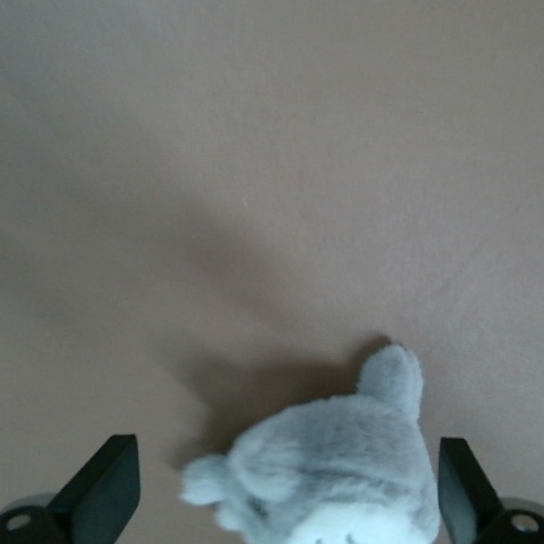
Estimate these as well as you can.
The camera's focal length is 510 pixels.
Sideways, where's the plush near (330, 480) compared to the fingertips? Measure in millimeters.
Estimate: 14 mm to the right.
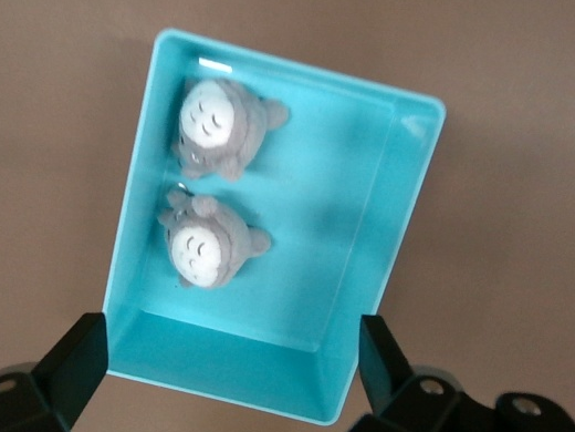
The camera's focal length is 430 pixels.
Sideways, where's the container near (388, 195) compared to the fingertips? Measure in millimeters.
Estimate: 134 mm to the right.
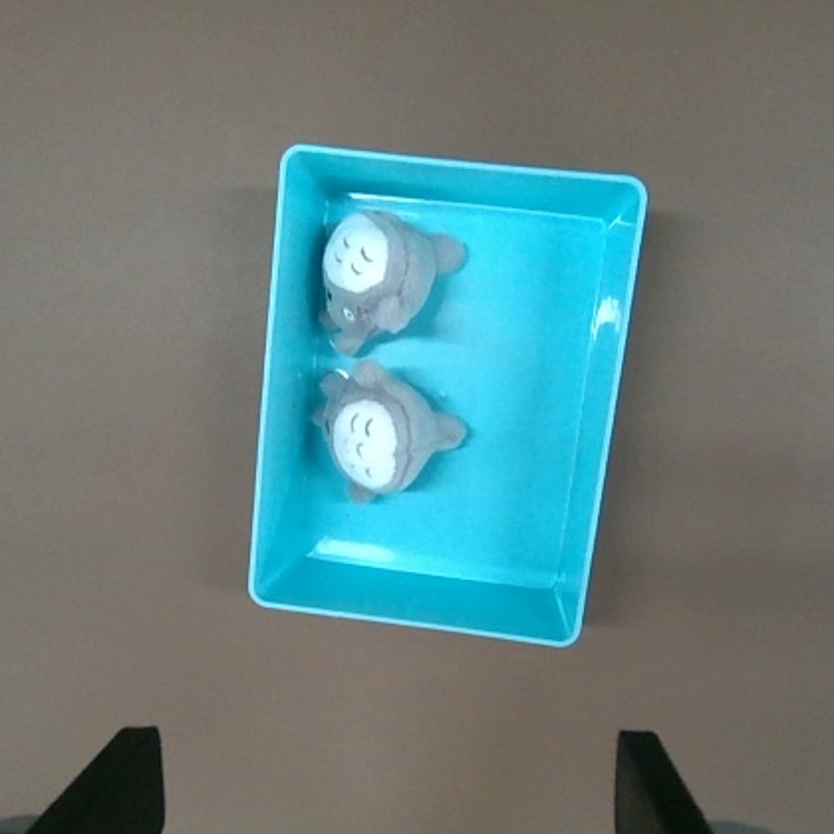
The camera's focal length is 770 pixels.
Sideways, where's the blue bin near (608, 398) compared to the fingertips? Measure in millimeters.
Estimate: 125 mm to the right.
